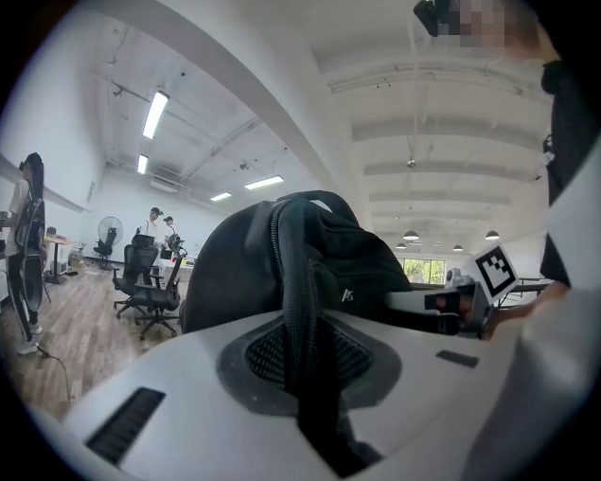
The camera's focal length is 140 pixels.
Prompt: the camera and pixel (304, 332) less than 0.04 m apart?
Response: no

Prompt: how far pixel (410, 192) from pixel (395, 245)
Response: 3.70 m

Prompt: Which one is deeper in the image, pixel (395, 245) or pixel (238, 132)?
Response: pixel (395, 245)

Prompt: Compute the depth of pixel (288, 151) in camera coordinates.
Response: 3.22 m

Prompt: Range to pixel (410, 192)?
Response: 3.97 m

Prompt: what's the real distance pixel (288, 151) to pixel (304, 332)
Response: 3.88 m

